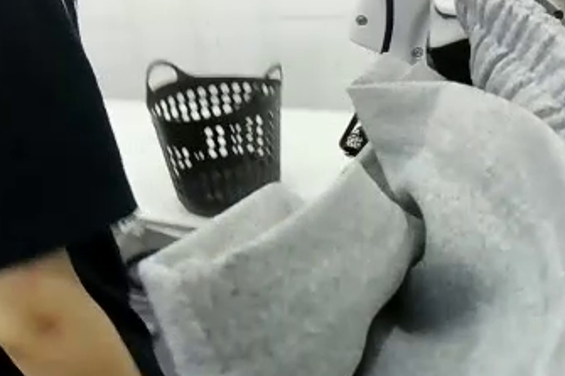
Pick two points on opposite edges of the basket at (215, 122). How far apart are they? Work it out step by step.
Real size: about 20.4 cm
Edges: (158, 137), (278, 141)
Size in pixels = sqrt((278 - 158)^2 + (141 - 137)^2) = 120 px
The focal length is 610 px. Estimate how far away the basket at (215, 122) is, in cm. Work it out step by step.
Depth = focal length * real size / size in pixels = 610 * 20.4 / 120 = 103.7 cm
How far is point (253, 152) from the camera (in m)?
1.016
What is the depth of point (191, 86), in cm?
109.3
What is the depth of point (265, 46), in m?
1.956
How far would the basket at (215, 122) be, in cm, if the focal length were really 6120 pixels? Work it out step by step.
Depth = focal length * real size / size in pixels = 6120 * 20.4 / 120 = 1040.4 cm
